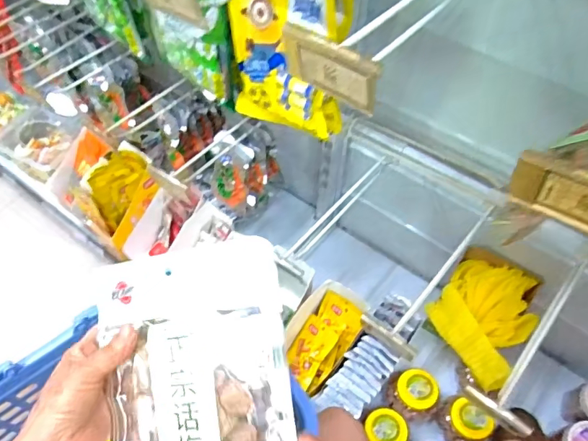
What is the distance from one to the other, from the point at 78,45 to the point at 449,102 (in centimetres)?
79.7

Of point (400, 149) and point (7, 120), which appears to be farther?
point (7, 120)

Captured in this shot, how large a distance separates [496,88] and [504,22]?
0.488ft

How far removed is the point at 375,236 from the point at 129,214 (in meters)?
0.600

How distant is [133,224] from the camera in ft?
3.444

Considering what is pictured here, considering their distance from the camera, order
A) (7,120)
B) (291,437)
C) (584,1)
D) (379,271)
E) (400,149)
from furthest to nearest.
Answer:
(7,120) → (379,271) → (400,149) → (584,1) → (291,437)

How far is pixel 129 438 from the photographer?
0.369 meters

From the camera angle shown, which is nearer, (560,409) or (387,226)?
(560,409)

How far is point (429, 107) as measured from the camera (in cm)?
81.8

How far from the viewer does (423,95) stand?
0.818m

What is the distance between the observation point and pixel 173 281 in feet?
1.225

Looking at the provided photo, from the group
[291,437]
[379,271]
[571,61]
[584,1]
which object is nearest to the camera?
[291,437]

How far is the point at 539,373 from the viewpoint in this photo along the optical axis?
0.985 m

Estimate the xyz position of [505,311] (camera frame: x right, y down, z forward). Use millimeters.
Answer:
(392, 173, 862)

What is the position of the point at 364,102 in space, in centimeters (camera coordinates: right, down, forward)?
(5.0, -8.3, 34.6)

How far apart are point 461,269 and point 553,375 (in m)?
0.313

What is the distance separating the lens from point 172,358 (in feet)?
1.172

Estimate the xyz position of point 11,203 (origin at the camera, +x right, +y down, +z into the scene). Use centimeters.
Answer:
(-98.6, -5.6, 156.7)

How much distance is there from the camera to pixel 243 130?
829 mm

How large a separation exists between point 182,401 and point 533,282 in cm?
76.1

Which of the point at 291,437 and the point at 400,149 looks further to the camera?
the point at 400,149

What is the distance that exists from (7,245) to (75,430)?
5.126 ft

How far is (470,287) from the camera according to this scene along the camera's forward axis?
2.956ft
